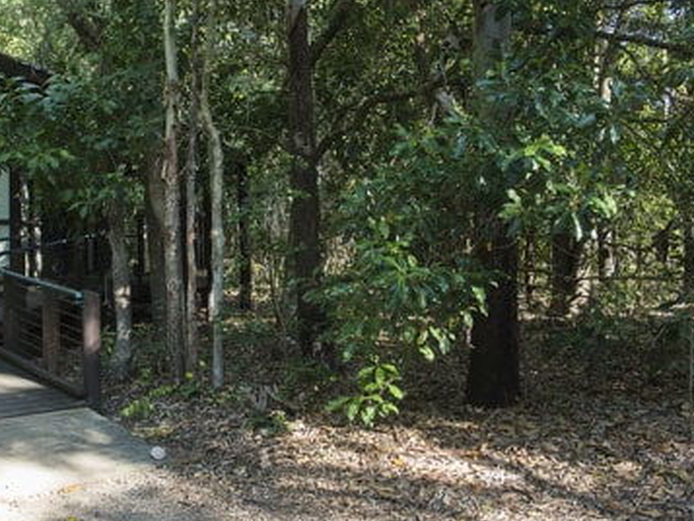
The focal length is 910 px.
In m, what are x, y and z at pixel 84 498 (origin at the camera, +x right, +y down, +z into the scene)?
(-1.67, 1.51, 5.76)

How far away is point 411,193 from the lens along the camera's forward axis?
6.11 meters

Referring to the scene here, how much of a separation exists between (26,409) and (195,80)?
328 centimetres

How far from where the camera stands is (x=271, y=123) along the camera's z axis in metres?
10.1

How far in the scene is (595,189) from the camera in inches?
205

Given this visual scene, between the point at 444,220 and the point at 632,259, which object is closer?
the point at 444,220

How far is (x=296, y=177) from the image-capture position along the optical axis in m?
8.27

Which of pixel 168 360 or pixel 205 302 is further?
pixel 205 302

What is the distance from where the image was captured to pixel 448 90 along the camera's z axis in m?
8.75

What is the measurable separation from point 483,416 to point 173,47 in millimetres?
4241

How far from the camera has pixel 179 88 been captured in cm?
854

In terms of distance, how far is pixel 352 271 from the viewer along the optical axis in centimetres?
648

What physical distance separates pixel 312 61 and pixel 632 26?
3084mm

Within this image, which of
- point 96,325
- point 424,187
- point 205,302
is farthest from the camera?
point 205,302

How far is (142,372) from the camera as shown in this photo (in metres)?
8.89

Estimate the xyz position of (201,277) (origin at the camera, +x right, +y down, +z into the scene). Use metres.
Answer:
(-2.01, 0.23, 12.46)

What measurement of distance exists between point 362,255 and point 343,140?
14.6 ft

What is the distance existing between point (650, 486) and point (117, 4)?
265 inches

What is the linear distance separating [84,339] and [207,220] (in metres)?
4.86

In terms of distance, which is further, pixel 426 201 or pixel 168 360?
pixel 168 360

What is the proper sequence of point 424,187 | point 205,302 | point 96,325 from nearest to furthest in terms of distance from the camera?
point 424,187 → point 96,325 → point 205,302

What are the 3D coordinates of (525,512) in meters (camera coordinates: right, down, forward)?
(1.05, 1.48, 5.46)

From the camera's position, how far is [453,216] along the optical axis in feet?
20.5
